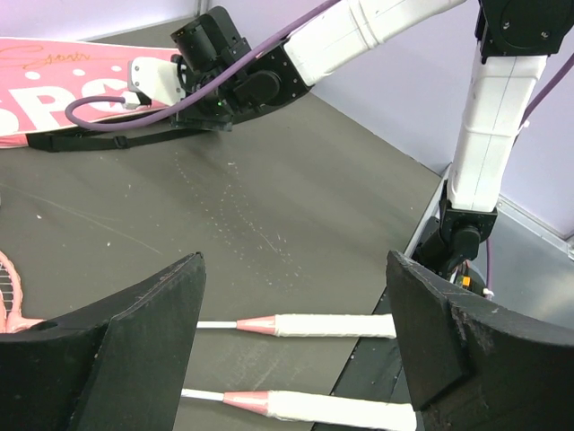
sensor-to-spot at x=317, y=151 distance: 66.9 cm
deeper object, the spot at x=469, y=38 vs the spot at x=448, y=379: the spot at x=469, y=38
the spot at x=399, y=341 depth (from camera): 12.8 cm
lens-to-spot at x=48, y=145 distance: 47.4 cm
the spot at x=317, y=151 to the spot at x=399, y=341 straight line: 56.7 cm
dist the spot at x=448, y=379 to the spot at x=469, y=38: 72.0 cm
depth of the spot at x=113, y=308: 8.7 cm
